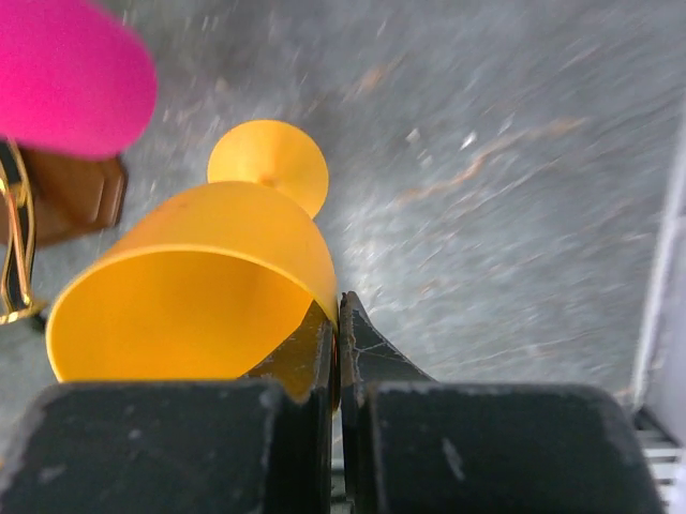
farther target (pixel [302, 377], pixel [245, 62]) = pixel [245, 62]
straight-line distance pixel [463, 51] to pixel [662, 118] = 182 mm
pixel [149, 274] vs pixel [662, 118] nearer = pixel [149, 274]
pixel [463, 51] camera range = 333 mm
pixel [557, 259] range from camera = 384 mm
pixel [627, 221] depth value = 376 mm
